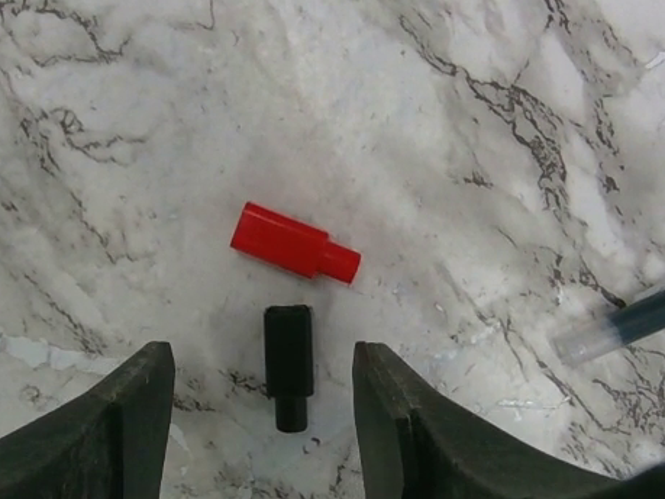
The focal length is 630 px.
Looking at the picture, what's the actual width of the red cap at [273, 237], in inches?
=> 0.5 inches.
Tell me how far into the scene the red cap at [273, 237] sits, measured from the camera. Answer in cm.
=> 16.4 centimetres.
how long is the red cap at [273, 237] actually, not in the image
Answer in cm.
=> 3.4 centimetres.
